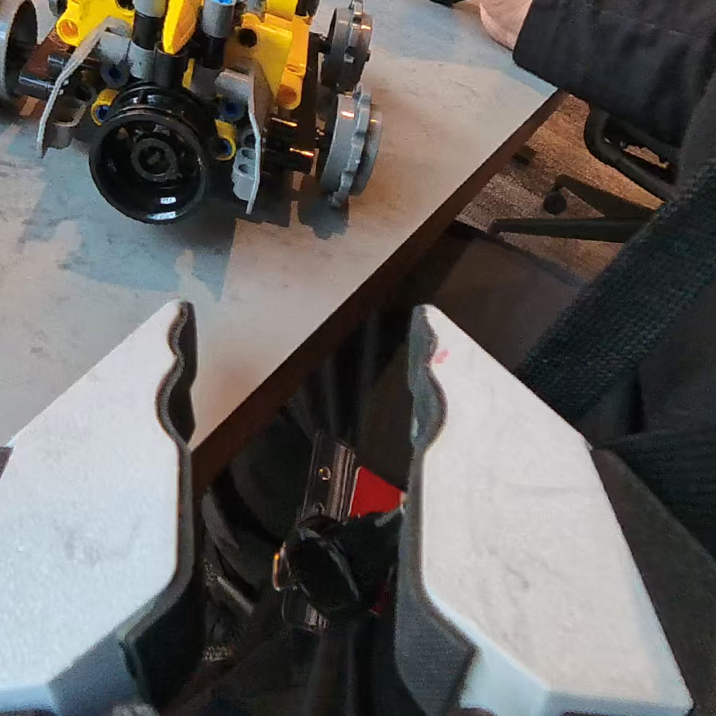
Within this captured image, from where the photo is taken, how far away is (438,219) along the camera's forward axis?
0.26 metres

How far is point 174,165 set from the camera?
0.535 ft

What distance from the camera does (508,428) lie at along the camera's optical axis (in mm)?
98

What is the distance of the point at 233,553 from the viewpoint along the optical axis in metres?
0.14

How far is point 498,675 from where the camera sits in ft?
0.22

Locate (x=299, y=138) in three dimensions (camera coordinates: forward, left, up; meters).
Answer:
(0.208, 0.020, 0.070)

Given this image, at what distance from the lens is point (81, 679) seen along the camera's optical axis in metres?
0.06

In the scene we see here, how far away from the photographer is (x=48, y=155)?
7.77 inches

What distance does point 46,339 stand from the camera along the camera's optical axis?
5.95 inches

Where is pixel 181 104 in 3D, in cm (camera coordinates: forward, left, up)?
(15.9, 4.5, 6.3)

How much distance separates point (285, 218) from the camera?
218 millimetres

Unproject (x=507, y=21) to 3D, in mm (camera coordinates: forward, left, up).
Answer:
(391, -83, 195)
